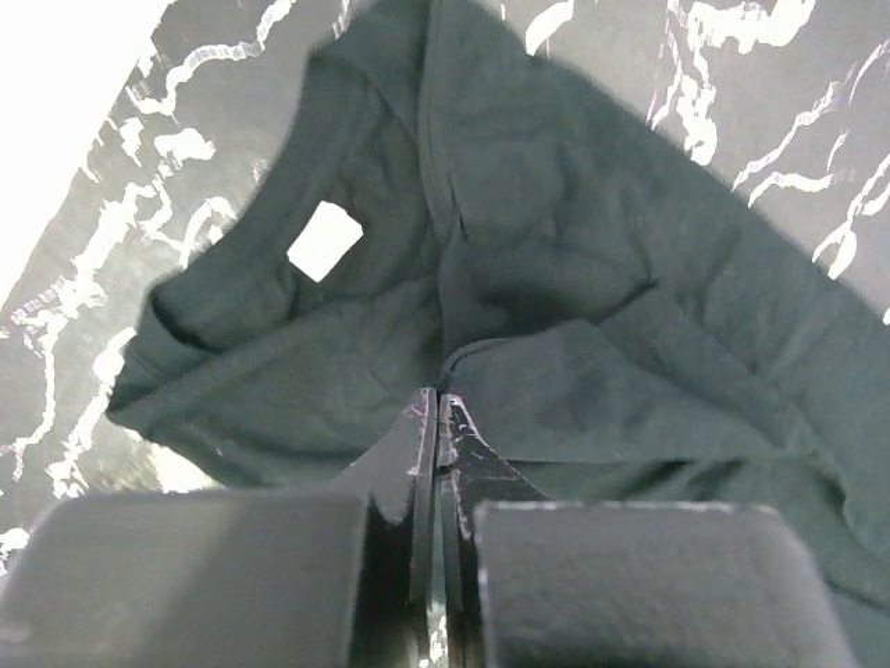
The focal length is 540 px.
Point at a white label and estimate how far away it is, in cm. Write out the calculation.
Position in the image: (331, 233)
Edge pixels: (297, 268), (346, 213)
Apparent size = √((346 - 297)² + (268 - 213)²) = 74 px
Actual size ≈ 3.5 cm
Depth = focal length · actual size / apparent size = 540 · 3.5 / 74 = 25.5 cm
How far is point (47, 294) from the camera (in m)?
0.248
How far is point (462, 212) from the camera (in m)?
0.258
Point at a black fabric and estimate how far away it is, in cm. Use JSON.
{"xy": [548, 267], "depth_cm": 26.3}
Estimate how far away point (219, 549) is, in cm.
3.2
